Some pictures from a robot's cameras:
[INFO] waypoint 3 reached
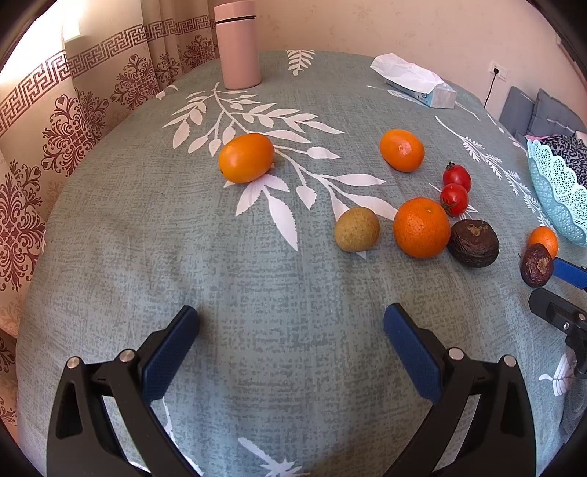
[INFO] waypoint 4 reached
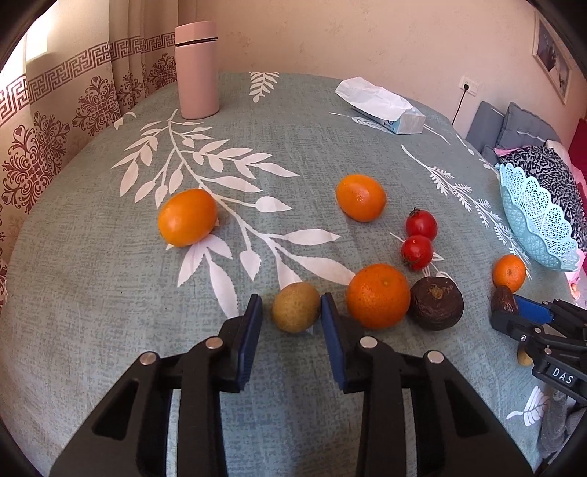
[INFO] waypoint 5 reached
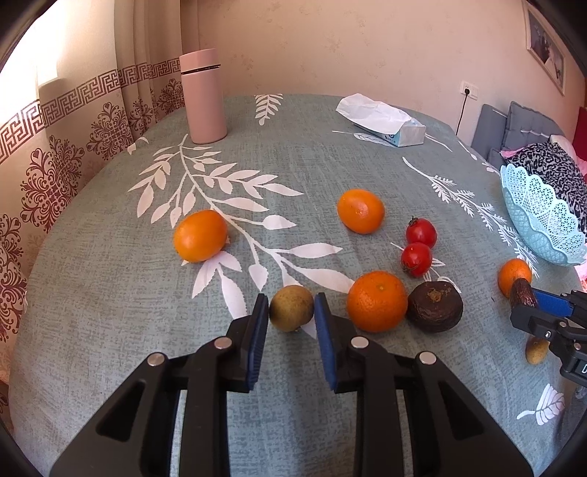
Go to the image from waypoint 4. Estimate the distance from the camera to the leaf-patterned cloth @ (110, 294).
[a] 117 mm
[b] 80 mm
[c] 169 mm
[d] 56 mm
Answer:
a
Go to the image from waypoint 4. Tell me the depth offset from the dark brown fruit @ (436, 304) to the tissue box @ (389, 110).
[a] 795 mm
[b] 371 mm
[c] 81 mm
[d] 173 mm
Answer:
d
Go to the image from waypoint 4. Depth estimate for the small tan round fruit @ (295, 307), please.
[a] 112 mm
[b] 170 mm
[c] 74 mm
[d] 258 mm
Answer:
a
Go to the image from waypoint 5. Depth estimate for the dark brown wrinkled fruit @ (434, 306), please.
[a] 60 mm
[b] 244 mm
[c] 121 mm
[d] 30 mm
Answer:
c
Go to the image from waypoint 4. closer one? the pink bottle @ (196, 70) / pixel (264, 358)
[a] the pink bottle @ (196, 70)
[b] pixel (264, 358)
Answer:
b
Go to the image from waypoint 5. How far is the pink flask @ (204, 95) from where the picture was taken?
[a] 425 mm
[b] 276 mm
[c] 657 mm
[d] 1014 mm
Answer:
b
